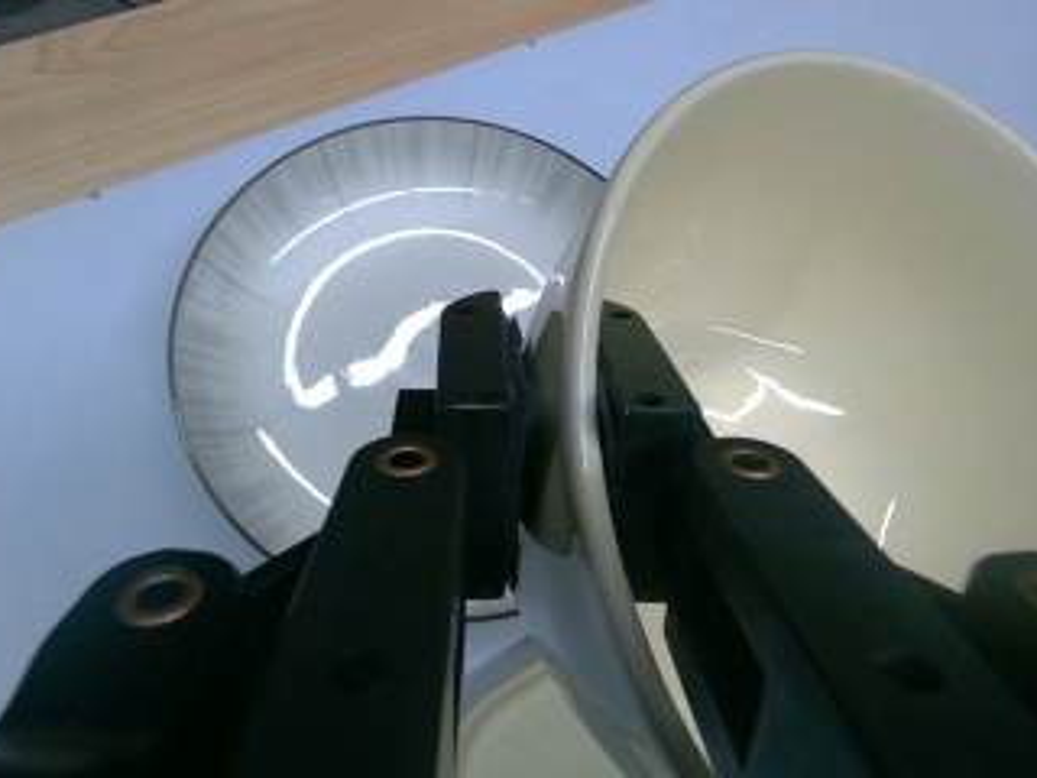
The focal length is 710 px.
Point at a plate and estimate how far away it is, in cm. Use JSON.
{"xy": [422, 212], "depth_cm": 27.4}
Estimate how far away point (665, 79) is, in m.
0.333
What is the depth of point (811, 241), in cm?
16.6
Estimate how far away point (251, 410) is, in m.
0.239
